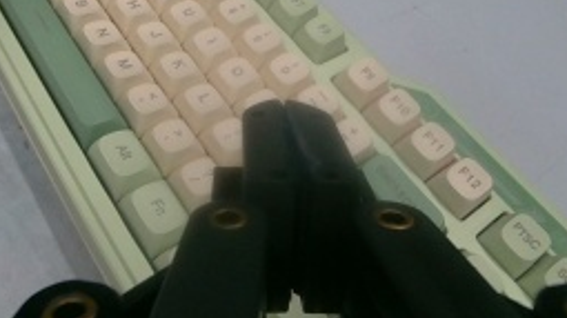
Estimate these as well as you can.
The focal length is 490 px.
the key marked Alt at [118, 156] how wide
1.6 cm
Please report the distance between the lens and the key marked Alt at [118, 156].
16.5 cm
